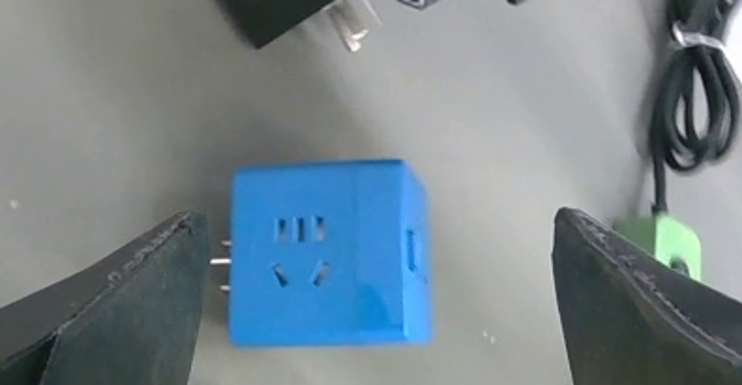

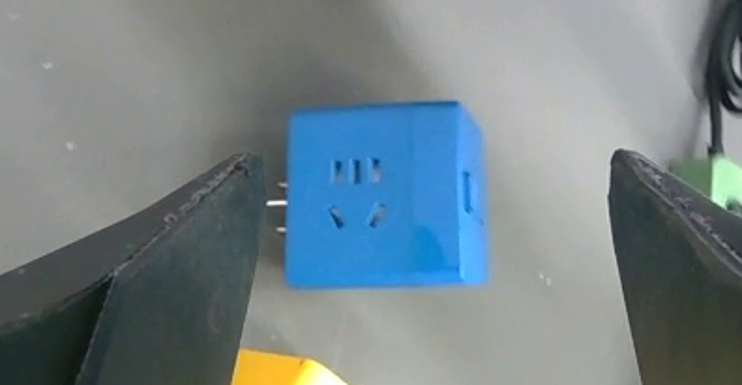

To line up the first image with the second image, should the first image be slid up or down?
up

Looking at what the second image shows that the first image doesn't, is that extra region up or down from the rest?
down

